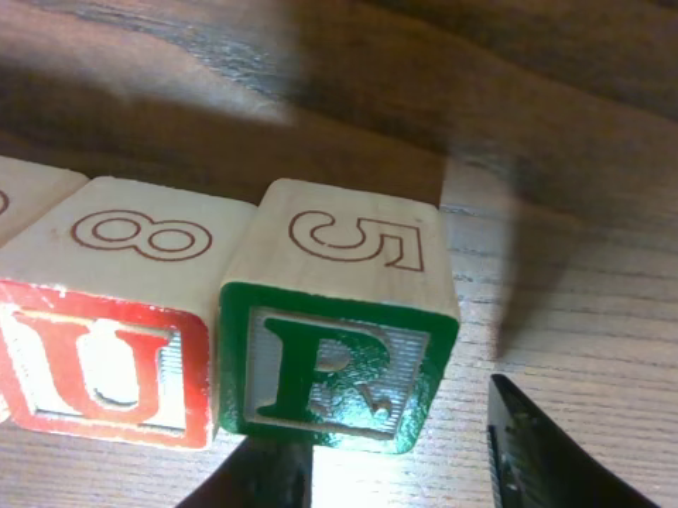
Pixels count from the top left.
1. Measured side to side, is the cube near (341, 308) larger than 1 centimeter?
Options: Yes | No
Yes
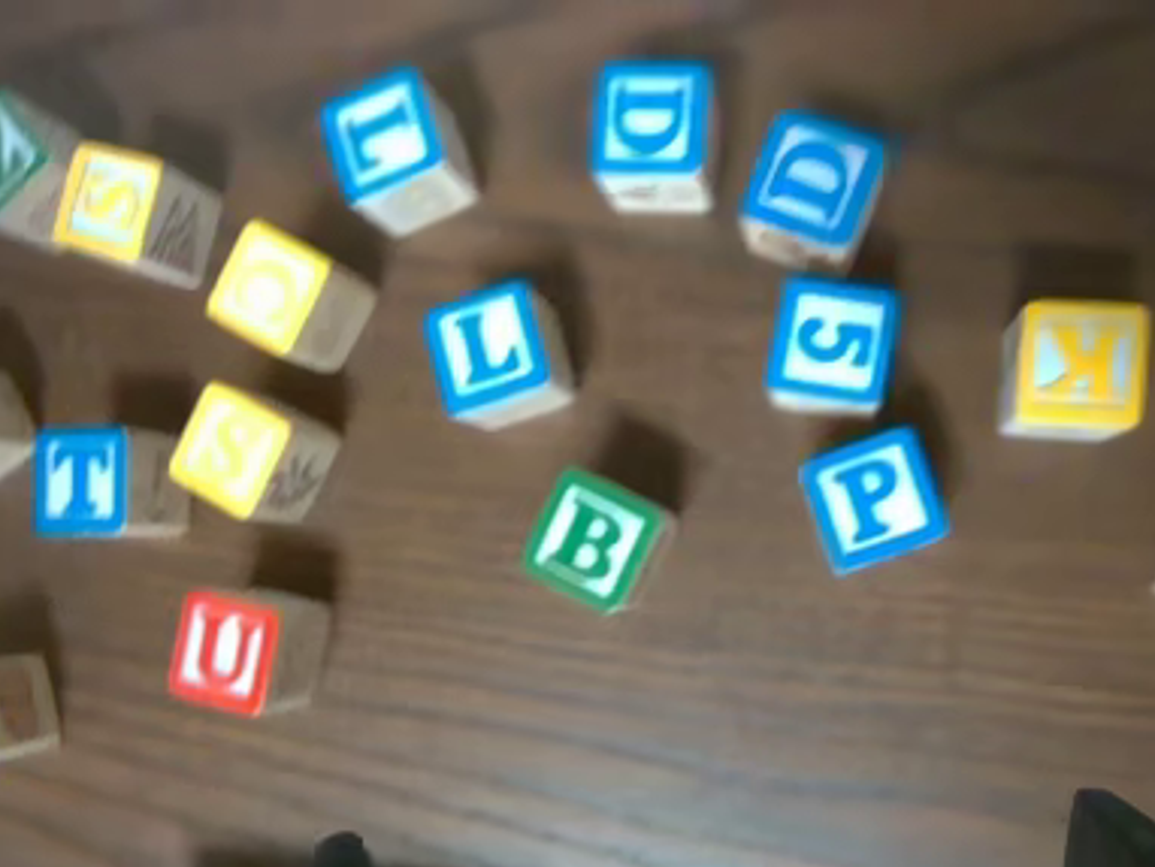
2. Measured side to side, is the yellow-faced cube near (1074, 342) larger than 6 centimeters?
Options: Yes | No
No
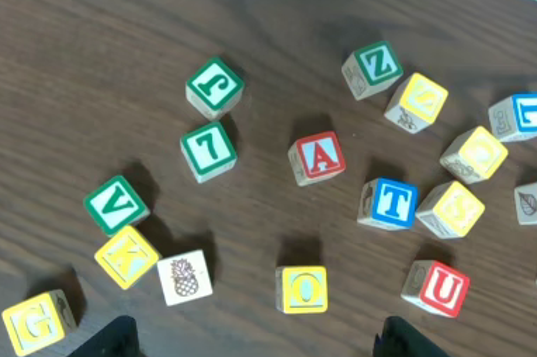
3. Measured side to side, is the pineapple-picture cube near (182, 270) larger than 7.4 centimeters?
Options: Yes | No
No
